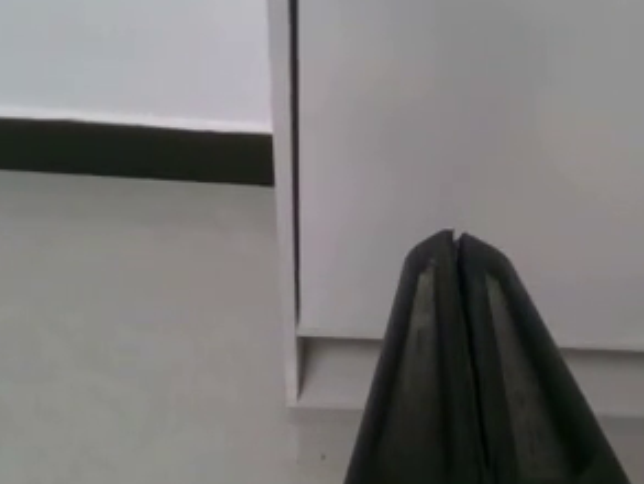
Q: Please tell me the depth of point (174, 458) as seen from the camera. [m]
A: 0.515 metres
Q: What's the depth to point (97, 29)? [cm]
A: 55.1 centimetres
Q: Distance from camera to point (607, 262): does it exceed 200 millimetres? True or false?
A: True
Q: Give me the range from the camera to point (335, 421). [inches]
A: 21.1 inches
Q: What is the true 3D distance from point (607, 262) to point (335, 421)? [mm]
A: 248 millimetres
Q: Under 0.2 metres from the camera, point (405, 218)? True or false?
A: False
